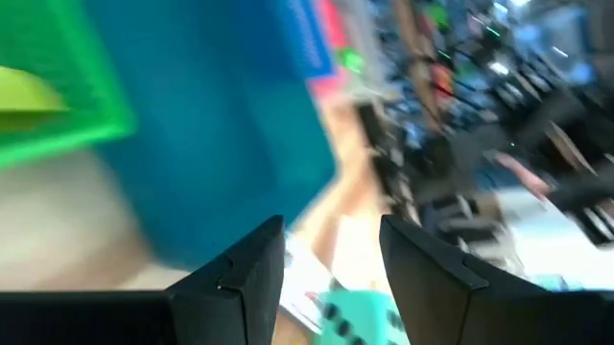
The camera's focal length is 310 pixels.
Is the cyan dotted die on the left or right of the gripper as seen in the photo?
Right
How far in front of the tool tip does the cyan dotted die sit along the gripper's axis, ignoring sideways offset? Spell it out.
Fourteen centimetres
